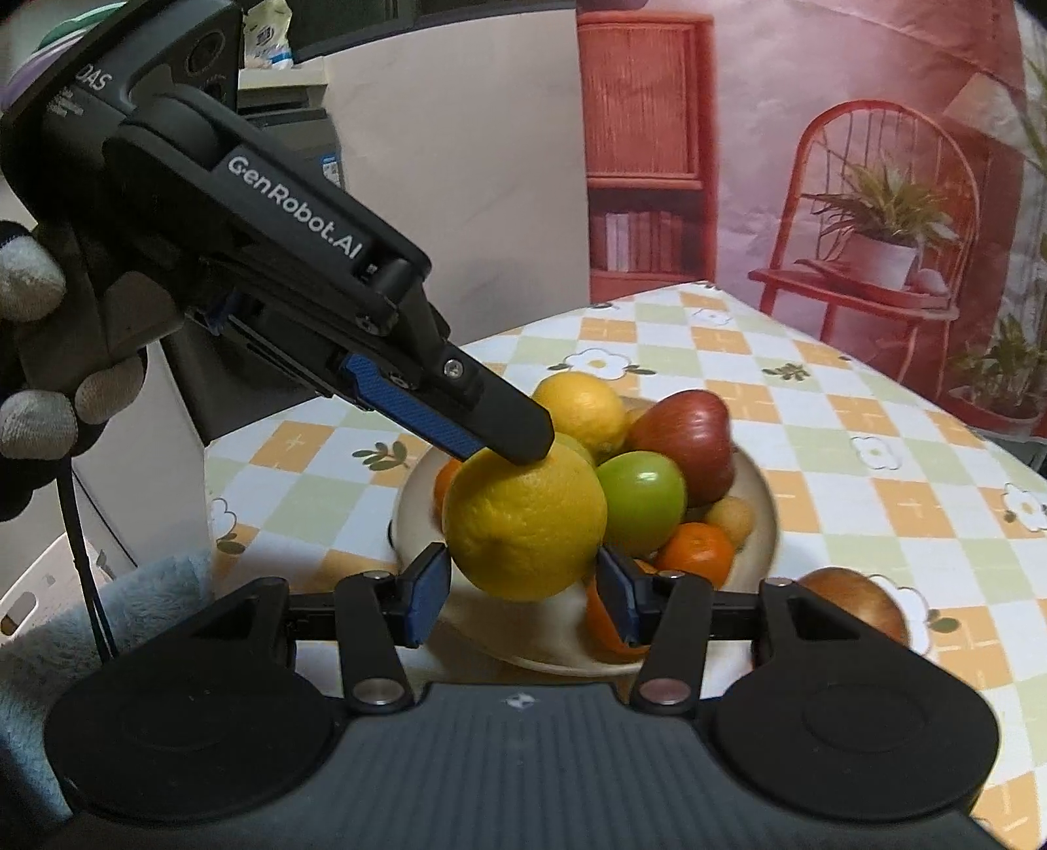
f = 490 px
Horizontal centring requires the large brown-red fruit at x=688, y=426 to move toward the left.
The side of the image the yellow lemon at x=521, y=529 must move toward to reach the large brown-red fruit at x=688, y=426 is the right.
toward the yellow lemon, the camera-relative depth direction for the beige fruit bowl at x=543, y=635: closer
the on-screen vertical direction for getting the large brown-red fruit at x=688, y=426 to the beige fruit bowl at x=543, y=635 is down
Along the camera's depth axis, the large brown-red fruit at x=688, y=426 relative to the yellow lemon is farther.
